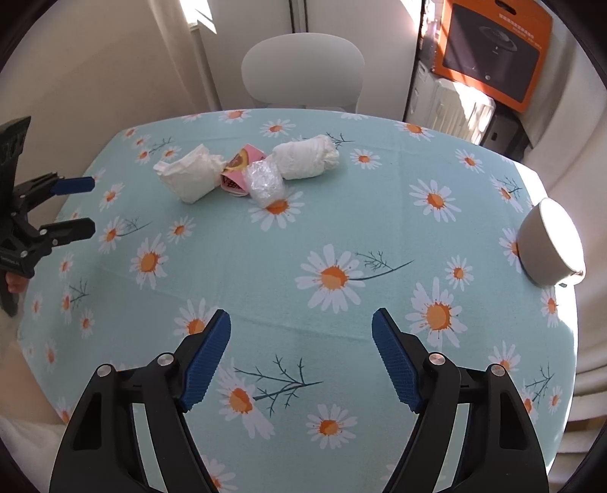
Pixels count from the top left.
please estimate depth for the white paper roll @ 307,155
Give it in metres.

0.230 m.

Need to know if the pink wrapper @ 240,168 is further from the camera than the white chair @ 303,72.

No.

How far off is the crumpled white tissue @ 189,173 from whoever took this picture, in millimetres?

207 mm.

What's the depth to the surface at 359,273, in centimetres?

20.4 cm.

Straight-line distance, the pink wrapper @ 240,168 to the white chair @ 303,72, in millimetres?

577 mm.

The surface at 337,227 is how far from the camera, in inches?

9.0 in.

